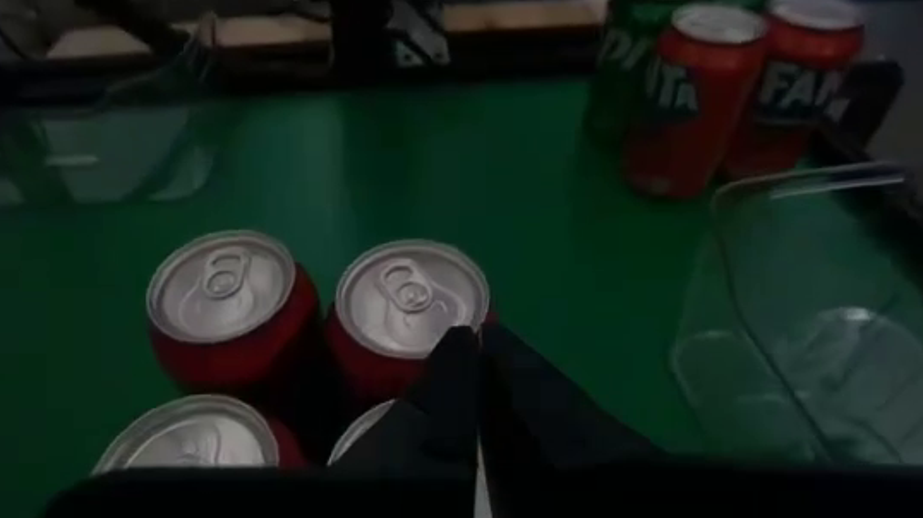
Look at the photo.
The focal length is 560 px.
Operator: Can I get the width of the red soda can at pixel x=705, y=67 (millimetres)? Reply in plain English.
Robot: For the red soda can at pixel x=705, y=67, the width is 60 millimetres.
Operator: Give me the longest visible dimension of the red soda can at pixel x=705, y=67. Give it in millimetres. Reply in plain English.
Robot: Judging from the image, the red soda can at pixel x=705, y=67 is about 124 millimetres long.
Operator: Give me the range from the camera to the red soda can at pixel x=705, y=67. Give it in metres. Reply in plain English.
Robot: The camera is separated from the red soda can at pixel x=705, y=67 by 0.327 metres.
